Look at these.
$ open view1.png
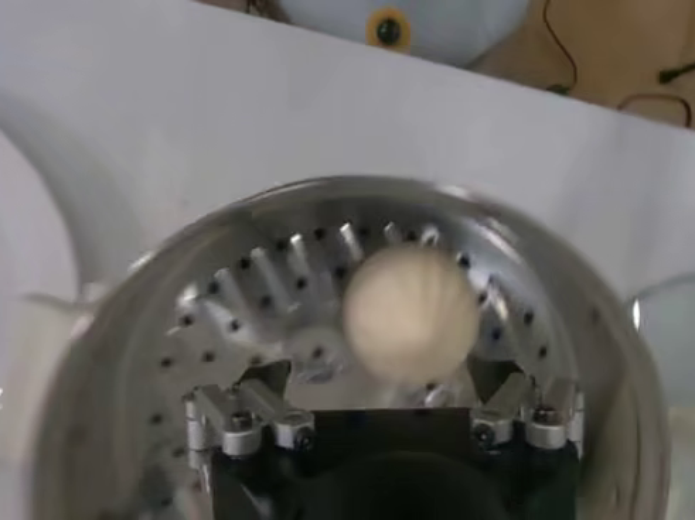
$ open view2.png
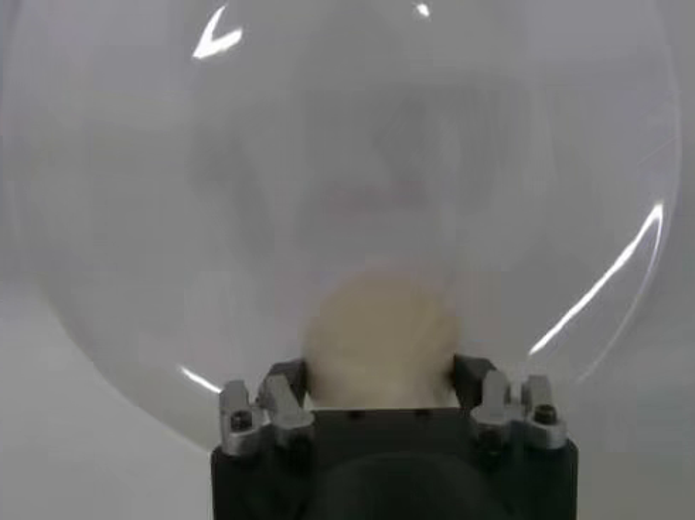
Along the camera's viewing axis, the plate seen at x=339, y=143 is 24 cm out.
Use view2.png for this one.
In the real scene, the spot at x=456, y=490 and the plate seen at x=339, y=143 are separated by 17 cm, point to point.
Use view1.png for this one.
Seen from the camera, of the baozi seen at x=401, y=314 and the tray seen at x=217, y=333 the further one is the tray.
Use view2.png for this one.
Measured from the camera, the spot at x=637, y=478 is 25 cm away.
